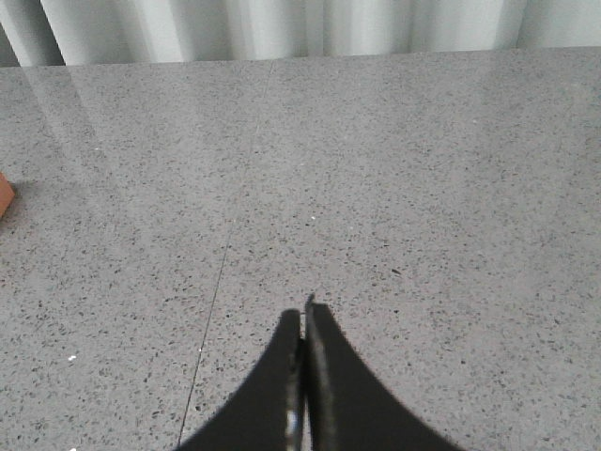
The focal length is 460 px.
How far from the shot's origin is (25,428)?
25.3 centimetres

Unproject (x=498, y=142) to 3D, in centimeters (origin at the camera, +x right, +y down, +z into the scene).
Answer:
(18.4, -6.6, 42.6)

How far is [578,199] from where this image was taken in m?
0.362

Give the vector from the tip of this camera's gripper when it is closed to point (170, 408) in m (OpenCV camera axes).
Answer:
(-0.073, 0.075, 0.140)

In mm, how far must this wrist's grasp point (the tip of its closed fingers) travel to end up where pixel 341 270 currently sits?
209

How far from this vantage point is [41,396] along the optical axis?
0.267 m

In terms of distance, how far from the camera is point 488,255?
32.6 cm

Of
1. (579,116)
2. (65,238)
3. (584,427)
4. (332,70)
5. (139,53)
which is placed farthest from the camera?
(139,53)

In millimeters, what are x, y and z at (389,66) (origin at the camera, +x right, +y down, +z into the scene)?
(110, -178, 557)

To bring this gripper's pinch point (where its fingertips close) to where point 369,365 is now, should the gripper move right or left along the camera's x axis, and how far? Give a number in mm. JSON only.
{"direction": "right", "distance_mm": 39}

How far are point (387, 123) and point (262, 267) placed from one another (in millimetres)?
218

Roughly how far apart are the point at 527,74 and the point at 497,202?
23.5cm

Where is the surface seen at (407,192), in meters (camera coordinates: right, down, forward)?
(0.090, -0.019, 0.381)

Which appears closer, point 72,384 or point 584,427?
point 584,427

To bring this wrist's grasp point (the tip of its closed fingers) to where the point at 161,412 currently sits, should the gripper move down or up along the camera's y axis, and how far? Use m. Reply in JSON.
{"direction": "down", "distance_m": 0.076}

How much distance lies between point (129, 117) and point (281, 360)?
471 millimetres

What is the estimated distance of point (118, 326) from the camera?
299 mm

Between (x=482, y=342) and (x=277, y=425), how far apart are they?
0.241m

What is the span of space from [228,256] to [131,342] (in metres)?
0.087

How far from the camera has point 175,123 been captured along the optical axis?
1.598 feet

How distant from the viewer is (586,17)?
0.561 m

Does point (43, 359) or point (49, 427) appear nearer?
point (49, 427)

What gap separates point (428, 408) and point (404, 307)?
6.5cm

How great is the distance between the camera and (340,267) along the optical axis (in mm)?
325

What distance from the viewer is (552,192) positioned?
0.371m

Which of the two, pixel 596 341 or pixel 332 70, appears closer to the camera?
pixel 596 341

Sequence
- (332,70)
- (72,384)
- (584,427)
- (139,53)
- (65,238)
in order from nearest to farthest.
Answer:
1. (584,427)
2. (72,384)
3. (65,238)
4. (332,70)
5. (139,53)
